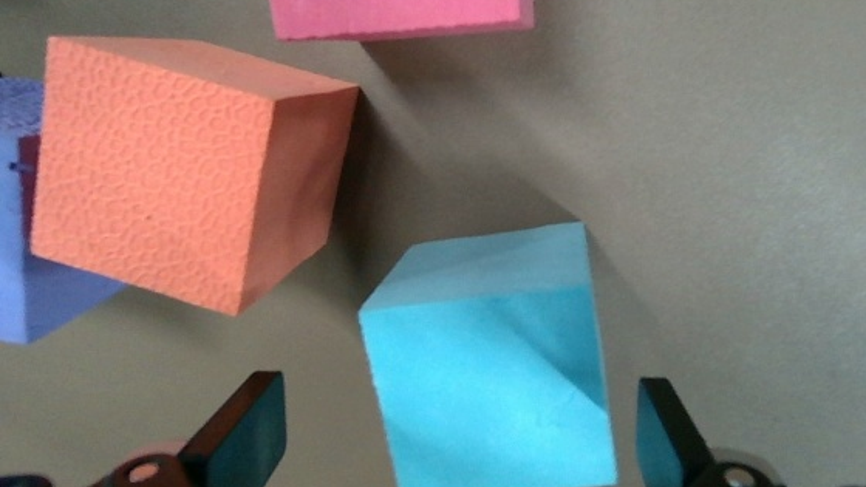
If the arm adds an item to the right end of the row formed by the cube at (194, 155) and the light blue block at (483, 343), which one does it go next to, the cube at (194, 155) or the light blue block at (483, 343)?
the light blue block
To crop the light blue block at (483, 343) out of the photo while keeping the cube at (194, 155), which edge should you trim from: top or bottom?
bottom
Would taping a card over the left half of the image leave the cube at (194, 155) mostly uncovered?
no
